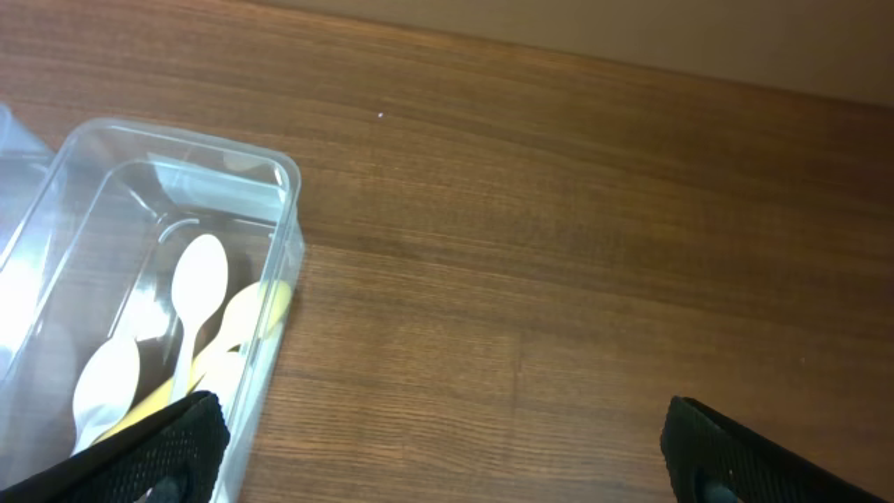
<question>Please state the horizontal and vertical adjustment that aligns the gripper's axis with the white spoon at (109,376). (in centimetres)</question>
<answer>21.4 left; 12.2 down</answer>
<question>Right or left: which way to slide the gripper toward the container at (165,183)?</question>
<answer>left</answer>
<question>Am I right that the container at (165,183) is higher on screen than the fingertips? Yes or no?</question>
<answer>yes</answer>
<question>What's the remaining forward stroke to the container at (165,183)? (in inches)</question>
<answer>9.0</answer>
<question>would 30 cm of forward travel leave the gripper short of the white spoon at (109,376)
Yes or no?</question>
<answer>no</answer>
